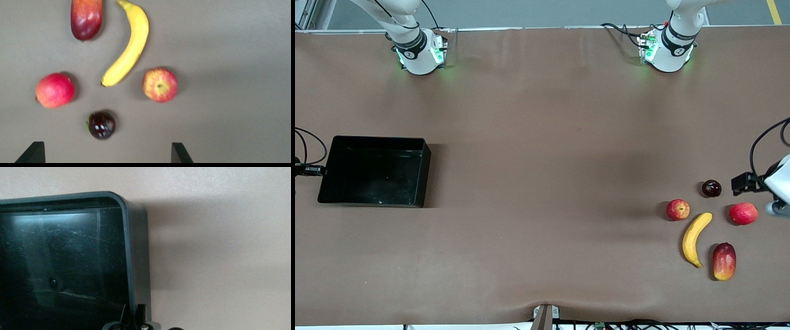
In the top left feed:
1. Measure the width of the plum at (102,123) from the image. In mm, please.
~58mm
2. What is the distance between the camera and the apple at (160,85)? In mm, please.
~414mm
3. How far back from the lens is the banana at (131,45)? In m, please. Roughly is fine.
~0.44m
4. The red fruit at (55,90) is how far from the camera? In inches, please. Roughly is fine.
~17in
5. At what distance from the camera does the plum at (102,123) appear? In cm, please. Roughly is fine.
~45cm
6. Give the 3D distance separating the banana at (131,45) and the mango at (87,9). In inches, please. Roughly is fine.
~4in
